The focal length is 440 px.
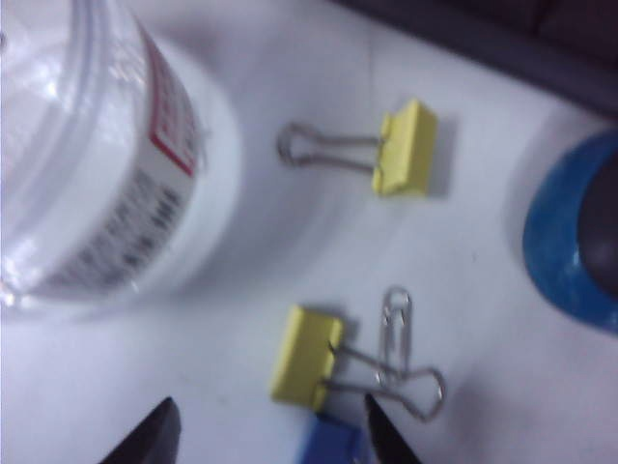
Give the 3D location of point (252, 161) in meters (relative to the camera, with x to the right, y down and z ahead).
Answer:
(-0.020, -0.023, 0.144)

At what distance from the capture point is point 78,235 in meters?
0.10

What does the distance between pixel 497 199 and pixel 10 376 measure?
0.529ft

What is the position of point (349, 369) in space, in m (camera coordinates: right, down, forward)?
(0.010, 0.041, 0.128)

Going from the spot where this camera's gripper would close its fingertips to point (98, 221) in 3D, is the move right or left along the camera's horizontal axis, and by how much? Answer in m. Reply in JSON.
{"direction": "left", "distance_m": 0.039}

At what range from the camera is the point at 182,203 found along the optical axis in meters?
0.13

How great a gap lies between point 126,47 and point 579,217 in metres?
0.11

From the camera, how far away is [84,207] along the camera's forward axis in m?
0.09

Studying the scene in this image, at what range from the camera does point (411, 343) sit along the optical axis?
128 mm

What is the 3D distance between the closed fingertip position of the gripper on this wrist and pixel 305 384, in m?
0.03

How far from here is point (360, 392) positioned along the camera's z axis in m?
0.13

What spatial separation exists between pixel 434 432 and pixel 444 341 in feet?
0.08

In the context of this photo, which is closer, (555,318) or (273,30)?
(555,318)

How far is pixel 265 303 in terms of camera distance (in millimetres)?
135

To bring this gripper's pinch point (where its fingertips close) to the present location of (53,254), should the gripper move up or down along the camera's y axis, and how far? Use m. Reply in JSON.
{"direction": "up", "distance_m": 0.032}

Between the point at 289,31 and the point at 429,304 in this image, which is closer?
the point at 429,304

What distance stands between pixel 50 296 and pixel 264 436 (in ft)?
0.23

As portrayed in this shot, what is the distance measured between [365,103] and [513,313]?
79mm

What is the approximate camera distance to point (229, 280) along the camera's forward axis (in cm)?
13.7

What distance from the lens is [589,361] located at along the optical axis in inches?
4.83

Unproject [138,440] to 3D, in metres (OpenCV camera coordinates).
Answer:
(-0.032, 0.038, 0.080)

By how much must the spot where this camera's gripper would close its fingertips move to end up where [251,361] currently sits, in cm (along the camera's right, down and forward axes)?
(-1.0, 0.2, 3.6)

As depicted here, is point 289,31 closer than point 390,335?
No

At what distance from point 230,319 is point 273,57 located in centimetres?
8.9

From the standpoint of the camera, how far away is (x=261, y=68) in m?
0.15
